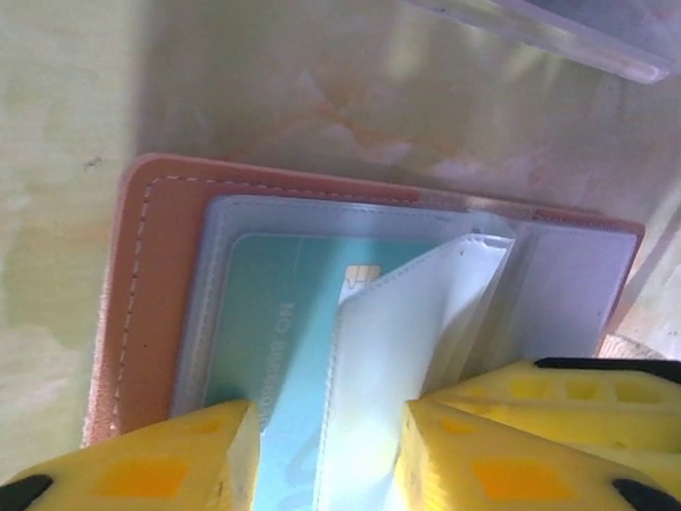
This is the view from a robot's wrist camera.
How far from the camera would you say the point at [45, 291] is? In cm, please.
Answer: 7.5 centimeters
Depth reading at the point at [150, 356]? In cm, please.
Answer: 8.5 centimeters
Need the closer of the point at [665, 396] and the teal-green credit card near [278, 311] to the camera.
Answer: The teal-green credit card near [278, 311]
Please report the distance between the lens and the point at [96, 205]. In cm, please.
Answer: 7.5 centimeters
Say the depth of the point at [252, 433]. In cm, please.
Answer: 8.8 centimeters
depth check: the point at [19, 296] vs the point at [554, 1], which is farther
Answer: The point at [554, 1]
